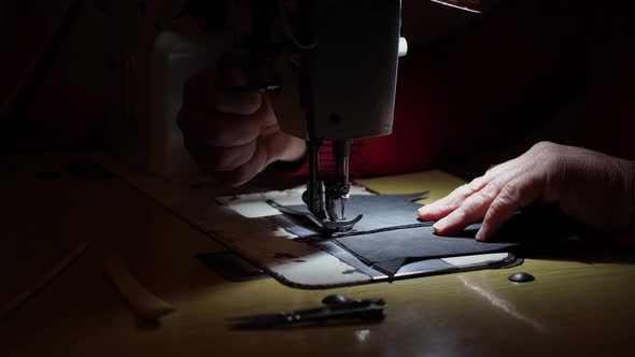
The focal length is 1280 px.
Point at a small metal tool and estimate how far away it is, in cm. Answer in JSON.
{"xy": [316, 314], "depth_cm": 81.0}
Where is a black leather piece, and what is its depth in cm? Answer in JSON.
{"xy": [419, 238], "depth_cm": 95.0}
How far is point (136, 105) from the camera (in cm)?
124.9
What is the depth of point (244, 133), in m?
1.091
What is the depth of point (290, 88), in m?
0.932
